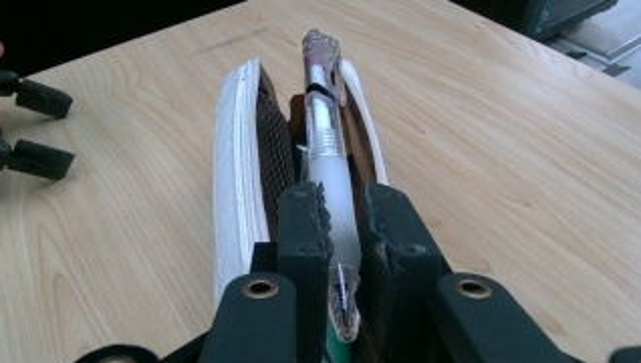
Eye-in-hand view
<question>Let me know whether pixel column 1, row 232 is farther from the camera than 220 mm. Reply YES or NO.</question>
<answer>YES</answer>
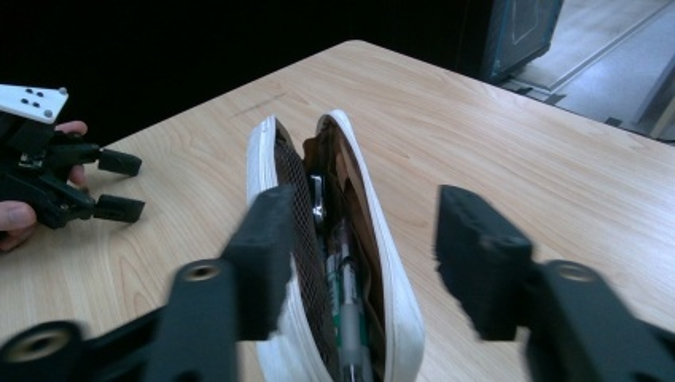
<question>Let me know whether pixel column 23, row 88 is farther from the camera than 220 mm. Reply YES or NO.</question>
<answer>YES</answer>
